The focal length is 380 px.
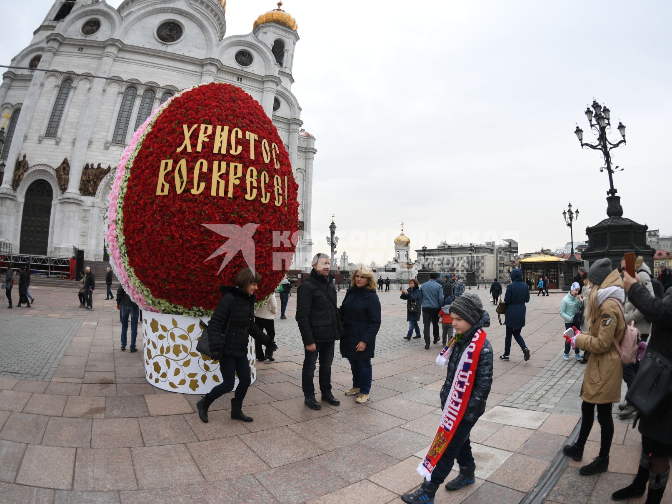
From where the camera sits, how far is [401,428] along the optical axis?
13.4 ft

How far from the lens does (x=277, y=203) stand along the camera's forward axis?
5250 millimetres

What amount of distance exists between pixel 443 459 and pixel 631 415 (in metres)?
2.86

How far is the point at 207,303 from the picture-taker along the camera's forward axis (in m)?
4.98

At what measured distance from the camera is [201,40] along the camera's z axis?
117ft

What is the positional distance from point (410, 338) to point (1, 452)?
25.9ft

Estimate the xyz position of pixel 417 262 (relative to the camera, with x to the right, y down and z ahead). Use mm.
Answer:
(12878, 1682, 58535)

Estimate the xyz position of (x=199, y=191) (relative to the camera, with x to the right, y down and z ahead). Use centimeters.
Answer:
(-166, -74, 475)

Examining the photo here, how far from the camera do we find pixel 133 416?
431 cm

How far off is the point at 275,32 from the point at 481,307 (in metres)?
50.0

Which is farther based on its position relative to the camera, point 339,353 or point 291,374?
point 339,353

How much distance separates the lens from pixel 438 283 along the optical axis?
8890mm

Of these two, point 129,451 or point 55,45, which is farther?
point 55,45

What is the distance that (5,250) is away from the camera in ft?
94.8

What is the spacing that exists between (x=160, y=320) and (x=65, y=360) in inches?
101

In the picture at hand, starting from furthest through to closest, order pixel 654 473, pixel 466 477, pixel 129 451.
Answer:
pixel 129 451 → pixel 466 477 → pixel 654 473

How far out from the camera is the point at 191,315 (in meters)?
5.10

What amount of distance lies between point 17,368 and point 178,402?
114 inches

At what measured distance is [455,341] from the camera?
2.83 metres

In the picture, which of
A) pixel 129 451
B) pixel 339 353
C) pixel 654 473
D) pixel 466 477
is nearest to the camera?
pixel 654 473

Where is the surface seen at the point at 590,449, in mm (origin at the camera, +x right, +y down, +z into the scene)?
(2359, 1830, 3375)

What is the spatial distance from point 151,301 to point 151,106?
109ft

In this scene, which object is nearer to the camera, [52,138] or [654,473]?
[654,473]
